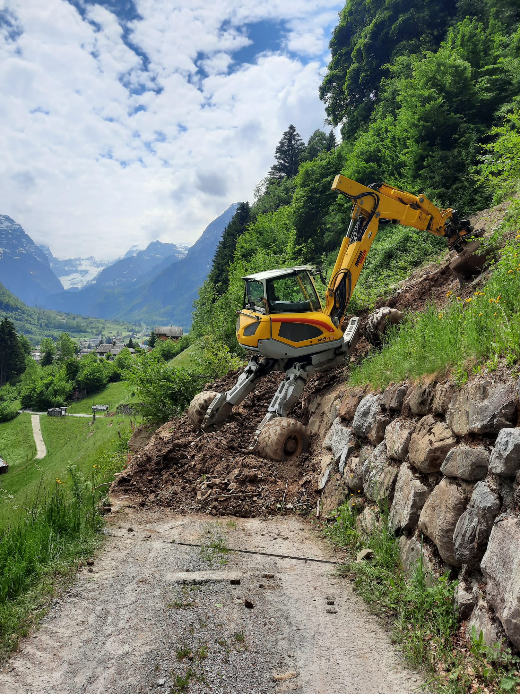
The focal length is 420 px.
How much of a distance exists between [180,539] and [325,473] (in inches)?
102

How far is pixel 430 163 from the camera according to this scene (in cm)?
1883

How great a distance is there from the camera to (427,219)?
9875 millimetres

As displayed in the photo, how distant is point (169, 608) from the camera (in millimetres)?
4078

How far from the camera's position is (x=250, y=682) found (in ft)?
10.5

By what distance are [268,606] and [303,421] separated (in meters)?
5.49

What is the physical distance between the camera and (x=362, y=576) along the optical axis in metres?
4.62

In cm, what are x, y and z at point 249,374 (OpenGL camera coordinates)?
(-26, -66, -1009)

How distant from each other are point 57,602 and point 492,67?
26985 millimetres

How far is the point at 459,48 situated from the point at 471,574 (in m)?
26.1

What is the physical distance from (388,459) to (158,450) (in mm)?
6000

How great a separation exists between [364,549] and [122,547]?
10.2 ft

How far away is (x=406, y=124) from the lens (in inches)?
789

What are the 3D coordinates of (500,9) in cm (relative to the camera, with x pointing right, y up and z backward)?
(1452, 2038, -2539)

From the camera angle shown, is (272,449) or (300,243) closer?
(272,449)

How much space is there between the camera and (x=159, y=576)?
475cm

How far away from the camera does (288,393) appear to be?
903 cm

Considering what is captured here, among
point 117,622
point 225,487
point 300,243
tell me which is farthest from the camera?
point 300,243

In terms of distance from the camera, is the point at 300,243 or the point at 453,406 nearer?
the point at 453,406

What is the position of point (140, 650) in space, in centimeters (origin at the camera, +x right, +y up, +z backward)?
(-99, -250, -347)

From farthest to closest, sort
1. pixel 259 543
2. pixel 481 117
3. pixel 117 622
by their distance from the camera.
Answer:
1. pixel 481 117
2. pixel 259 543
3. pixel 117 622

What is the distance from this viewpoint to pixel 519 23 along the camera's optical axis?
22.0 meters

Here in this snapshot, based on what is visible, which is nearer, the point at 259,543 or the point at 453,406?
the point at 453,406
